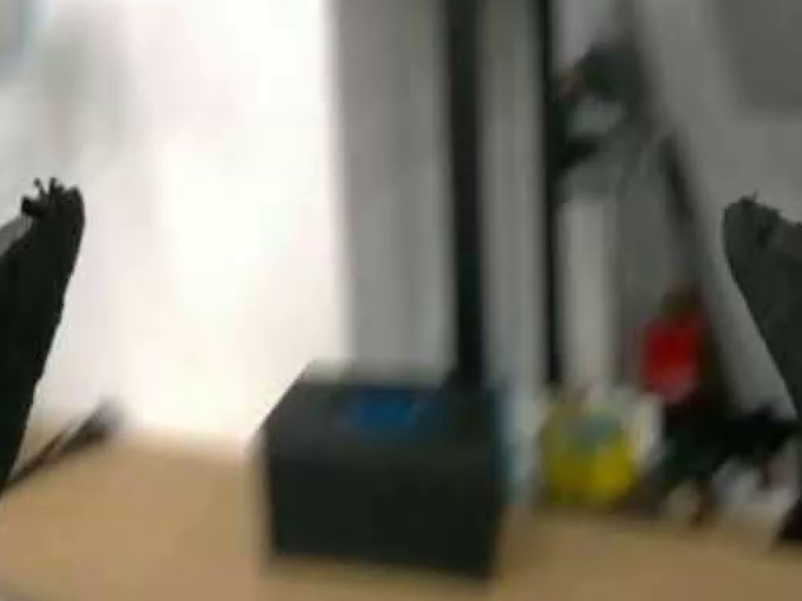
Prompt: Tell me how long the black rectangular box is, end to end.
A. 0.09 metres B. 0.13 metres C. 0.30 metres D. 0.20 metres
Response: D.

